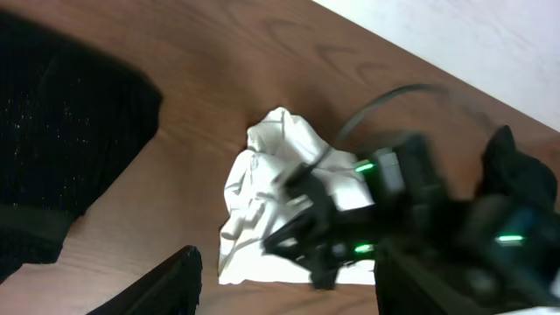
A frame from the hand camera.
side-to-side offset of the black cloth @ (80, 103) from fingertips Answer: About 0.250m left.
side-to-side offset of the white fabric @ (284, 143) from fingertips Answer: About 0.005m right.
What is the depth gap between the gripper fingertips and the white fabric @ (284, 143), along the approach direction only? Answer: Roughly 0.354m.
Along the viewing direction, how far away is the black cloth @ (80, 103)? Answer: Somewhere near 0.350m.
